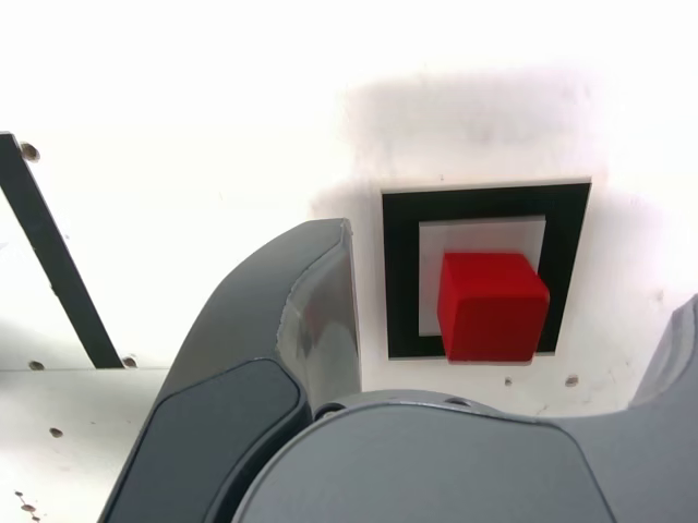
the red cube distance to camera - 187 mm.
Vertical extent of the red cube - 40 mm.
